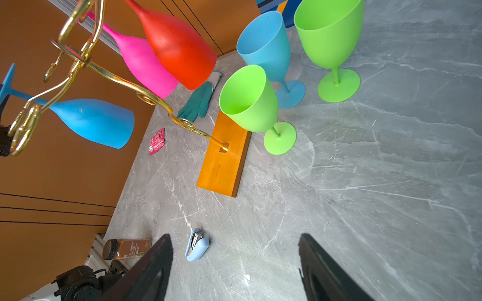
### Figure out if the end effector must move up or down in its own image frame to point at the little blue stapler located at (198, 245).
Down

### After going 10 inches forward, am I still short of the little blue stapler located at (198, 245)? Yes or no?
No

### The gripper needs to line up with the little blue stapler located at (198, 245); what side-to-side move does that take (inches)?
Left by 3.0 inches

